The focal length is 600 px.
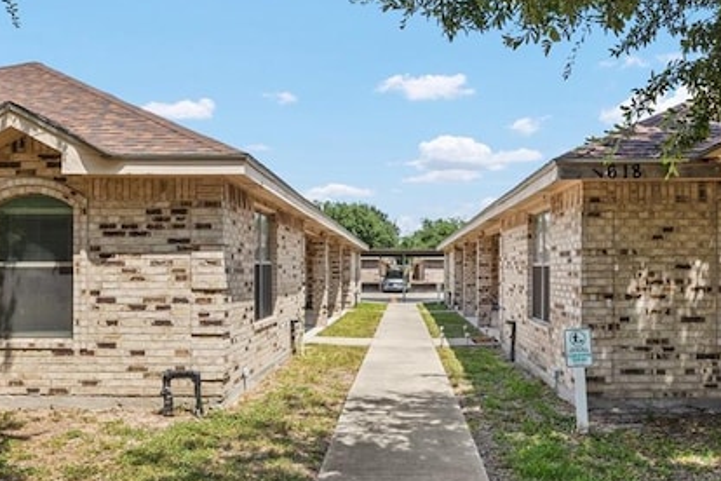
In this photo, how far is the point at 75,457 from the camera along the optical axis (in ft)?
19.4

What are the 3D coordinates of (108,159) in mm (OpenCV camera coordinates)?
(-2885, -922, 7247)

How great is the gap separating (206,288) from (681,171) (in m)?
5.85

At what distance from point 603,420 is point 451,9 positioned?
497 cm

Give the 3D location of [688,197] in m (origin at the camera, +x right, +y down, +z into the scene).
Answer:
(4.07, -0.53, 7.26)

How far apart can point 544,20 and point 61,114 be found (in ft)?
22.0

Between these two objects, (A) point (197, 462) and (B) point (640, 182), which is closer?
(A) point (197, 462)

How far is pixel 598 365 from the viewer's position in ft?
24.0

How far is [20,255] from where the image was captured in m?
7.94

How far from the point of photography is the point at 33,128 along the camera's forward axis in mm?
7282

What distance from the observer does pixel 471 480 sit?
508cm

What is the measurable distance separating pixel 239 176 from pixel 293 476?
144 inches

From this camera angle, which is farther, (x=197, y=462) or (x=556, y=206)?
(x=556, y=206)

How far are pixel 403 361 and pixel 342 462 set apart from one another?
622 cm

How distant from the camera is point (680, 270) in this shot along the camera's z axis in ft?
23.8

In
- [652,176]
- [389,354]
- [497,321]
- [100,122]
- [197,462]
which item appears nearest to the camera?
[197,462]

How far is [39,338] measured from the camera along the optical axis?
25.7 ft

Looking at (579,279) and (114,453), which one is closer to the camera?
(114,453)

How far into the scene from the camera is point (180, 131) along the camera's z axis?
797 cm

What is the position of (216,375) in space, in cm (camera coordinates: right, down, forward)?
(-177, 168, 758)

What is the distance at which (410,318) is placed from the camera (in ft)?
72.9

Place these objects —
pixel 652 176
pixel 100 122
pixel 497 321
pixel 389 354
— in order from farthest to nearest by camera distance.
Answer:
pixel 497 321, pixel 389 354, pixel 100 122, pixel 652 176

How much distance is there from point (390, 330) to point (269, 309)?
7.57 meters
